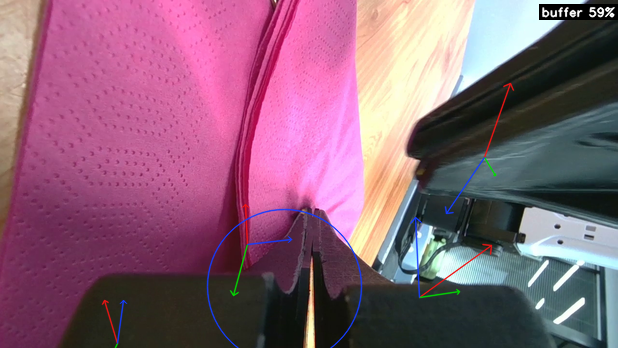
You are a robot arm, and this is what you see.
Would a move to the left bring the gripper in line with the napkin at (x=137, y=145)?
yep
